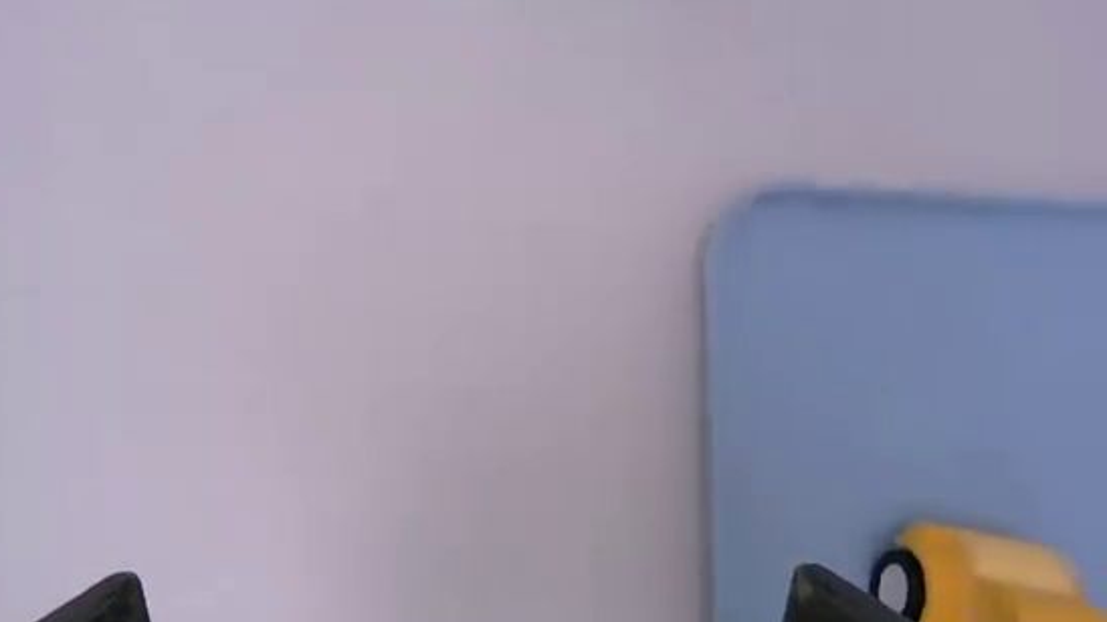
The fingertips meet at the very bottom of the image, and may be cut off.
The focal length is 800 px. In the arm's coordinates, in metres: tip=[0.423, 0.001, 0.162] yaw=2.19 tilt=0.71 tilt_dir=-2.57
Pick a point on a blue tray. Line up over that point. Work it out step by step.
Blue tray: pixel (903, 356)
Going straight down, the gripper lands at: (449, 559)
Error right in the picture: about 0.178 m
Error up in the picture: about 0.074 m
Picture right, in the arm's axes = (cos(yaw), sin(yaw)) = (cos(2.19), sin(2.19)) = (-0.580, 0.814)
Picture up, in the arm's axes = (-sin(yaw), cos(yaw)) = (-0.814, -0.580)
Move = error right * picture right + error up * picture up = 0.178 * (-0.580, 0.814) + 0.074 * (-0.814, -0.580) = (-0.163, 0.102) m
Goal = tip + move = (0.423, 0.001) + (-0.163, 0.102) = (0.260, 0.103) m
Length of the move = sqrt((-0.163)^2 + 0.102^2) = 0.192 m
Already lined up (within 0.02 m)? 0.192 >= 0.02, so no
